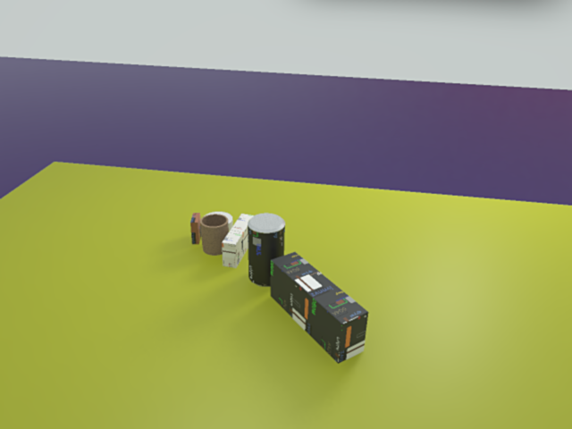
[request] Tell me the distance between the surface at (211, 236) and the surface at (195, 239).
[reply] 67 mm.
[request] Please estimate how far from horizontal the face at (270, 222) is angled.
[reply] 0 deg.
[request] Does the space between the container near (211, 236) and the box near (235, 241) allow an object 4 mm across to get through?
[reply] Yep.
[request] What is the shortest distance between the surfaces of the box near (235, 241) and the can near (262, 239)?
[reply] 32 mm.
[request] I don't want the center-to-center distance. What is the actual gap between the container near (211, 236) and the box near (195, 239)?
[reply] 10 mm.
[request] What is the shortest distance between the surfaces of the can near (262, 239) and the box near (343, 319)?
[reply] 20 mm.
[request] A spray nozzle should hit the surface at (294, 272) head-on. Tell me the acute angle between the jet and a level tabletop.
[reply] 90 deg.
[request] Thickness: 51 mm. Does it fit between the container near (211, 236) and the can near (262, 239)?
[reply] Yep.
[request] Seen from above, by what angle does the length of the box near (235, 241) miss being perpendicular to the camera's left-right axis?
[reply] 13 deg.
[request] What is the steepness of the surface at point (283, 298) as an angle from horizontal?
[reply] 90 deg.
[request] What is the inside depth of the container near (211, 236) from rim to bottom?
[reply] 57 mm.
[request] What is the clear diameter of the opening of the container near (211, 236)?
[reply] 49 mm.
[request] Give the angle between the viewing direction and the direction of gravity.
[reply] 61 deg.
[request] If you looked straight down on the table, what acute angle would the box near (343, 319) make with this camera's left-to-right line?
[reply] 56 deg.
